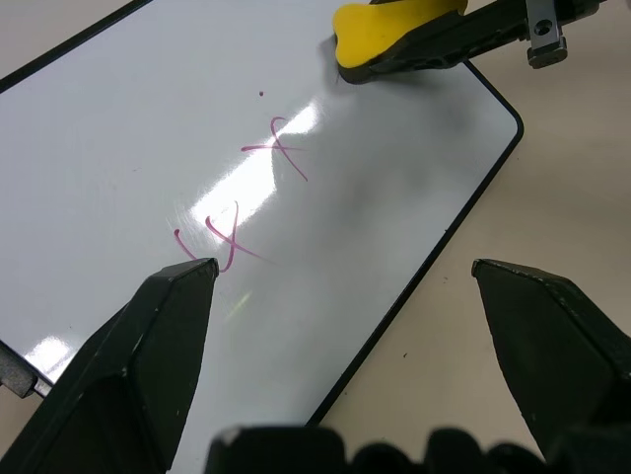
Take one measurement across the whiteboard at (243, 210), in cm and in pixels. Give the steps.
Physical size: about 20.3 cm
Edge pixels: (49, 65), (384, 317)
Apparent size = sqrt((384 - 49)^2 + (317 - 65)^2) = 419 px
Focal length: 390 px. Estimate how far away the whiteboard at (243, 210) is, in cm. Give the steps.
Distance from the camera = focal length * physical size / apparent size = 390 * 20.3 / 419 = 18.9 cm
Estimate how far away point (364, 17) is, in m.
0.199
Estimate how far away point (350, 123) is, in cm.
22.2
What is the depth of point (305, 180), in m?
0.208
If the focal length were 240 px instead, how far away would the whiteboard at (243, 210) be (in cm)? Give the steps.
Distance from the camera = focal length * physical size / apparent size = 240 * 20.3 / 419 = 11.6 cm
